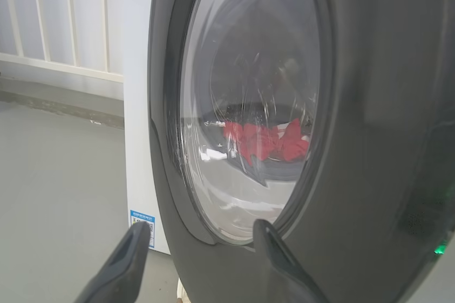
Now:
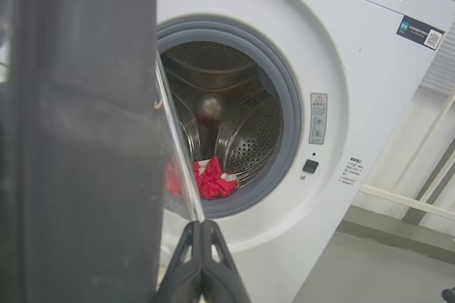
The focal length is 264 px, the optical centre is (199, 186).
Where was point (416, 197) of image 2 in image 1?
out of view
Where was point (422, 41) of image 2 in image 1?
out of view
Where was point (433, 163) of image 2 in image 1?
out of view
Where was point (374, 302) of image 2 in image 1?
out of view
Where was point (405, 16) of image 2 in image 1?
out of view
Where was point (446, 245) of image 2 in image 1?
out of view
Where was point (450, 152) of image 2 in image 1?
out of view
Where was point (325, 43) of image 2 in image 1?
out of view
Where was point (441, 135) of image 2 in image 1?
out of view
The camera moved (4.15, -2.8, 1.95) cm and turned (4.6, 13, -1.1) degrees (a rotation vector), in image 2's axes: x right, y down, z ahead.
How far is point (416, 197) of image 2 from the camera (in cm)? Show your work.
Same point in image 1: out of view, so can't triangulate
Depth by eye ~ 134.3 cm
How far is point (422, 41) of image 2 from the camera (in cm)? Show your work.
Same point in image 1: out of view, so can't triangulate
Depth by eye ~ 34.4 cm
